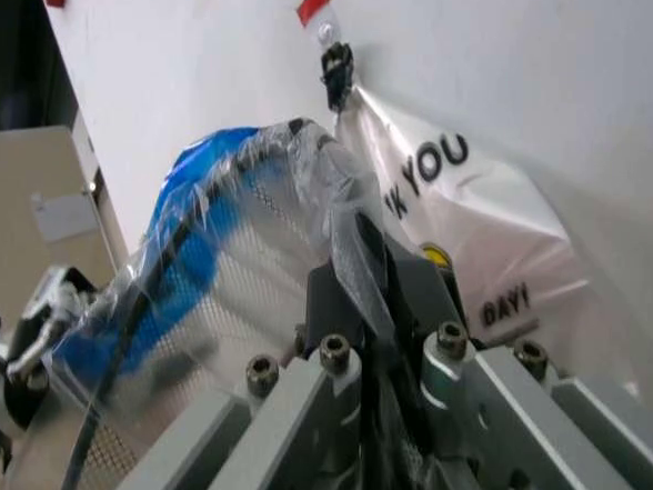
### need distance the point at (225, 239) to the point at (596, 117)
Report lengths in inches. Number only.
13.7

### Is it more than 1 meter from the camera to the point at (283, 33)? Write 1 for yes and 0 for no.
0

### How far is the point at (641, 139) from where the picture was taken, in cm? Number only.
31.8

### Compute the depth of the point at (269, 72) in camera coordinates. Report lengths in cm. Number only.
57.8

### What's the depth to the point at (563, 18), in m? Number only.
0.339

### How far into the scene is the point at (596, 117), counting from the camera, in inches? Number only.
13.2

